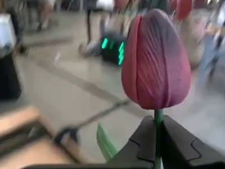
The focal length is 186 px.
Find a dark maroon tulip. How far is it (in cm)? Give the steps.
Location: (156, 60)
Opposite edges: (156, 9), (156, 109)
Span in the image = 109 - 9 = 100 px
True span ~ 4.8 cm
Depth = focal length * true span / span in the image = 186 * 4.8 / 100 = 8.9 cm
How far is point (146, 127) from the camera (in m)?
0.085
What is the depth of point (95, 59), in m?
3.879
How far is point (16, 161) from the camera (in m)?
0.457
